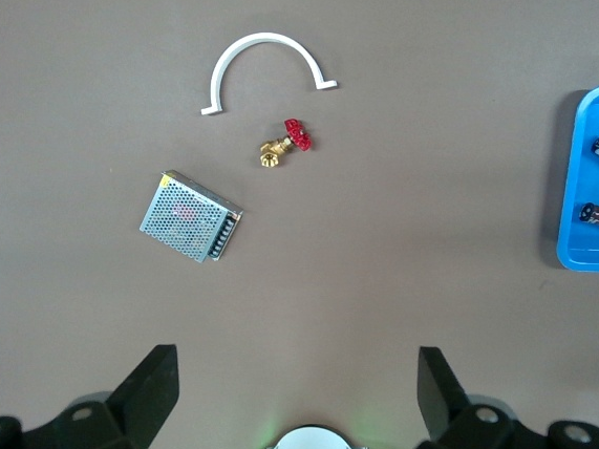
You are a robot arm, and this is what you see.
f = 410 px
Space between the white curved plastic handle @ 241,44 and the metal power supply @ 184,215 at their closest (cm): 9.5 cm
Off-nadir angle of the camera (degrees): 16°
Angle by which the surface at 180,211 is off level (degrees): 4°
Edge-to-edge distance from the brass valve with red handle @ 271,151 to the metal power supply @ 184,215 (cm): 7.8 cm
